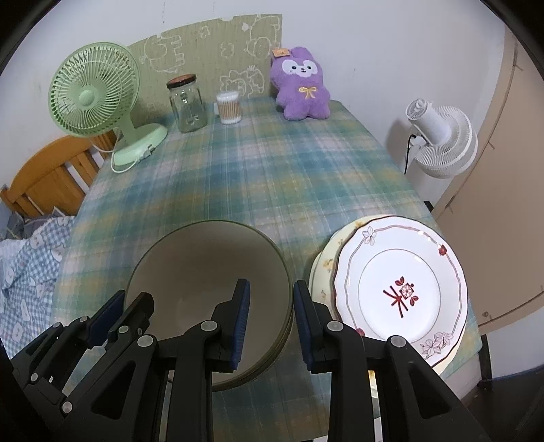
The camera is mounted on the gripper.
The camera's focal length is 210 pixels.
What's the distance from my viewpoint to the point at (281, 214)? Reply in plain English.
11.7 in from the camera.
Depth reading at the yellow plate at (326, 265)? Reply in plain English.
The camera is 8.1 in from the yellow plate at (326, 265).
Next: the white fan at (438, 139) or the white flowered plate at (401, 285), which is closer to the camera? Reply in plain English.
The nearer one is the white flowered plate.
Need the farther of the point at (176, 167) and the point at (234, 83) from the camera. Reply in plain English.
The point at (234, 83), it's more distant.
